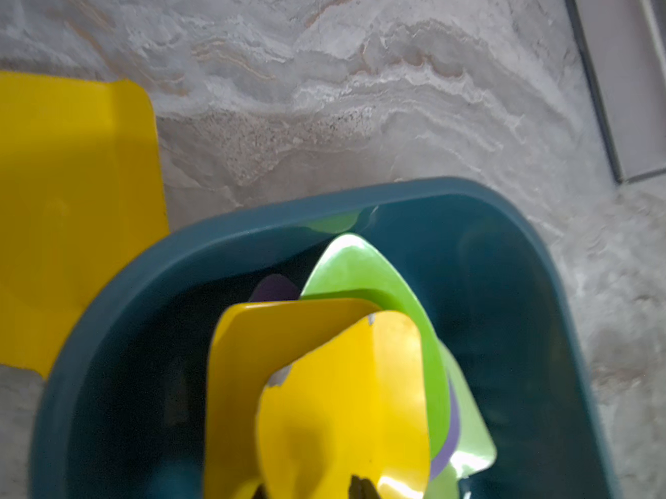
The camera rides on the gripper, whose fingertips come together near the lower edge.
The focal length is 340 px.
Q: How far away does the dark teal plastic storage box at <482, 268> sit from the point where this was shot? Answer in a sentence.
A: I'd say 14.2 cm.
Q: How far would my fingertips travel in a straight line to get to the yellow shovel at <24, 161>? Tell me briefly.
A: 12.8 cm in a straight line.
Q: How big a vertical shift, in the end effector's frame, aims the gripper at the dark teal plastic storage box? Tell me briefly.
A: Just 3.5 cm up.
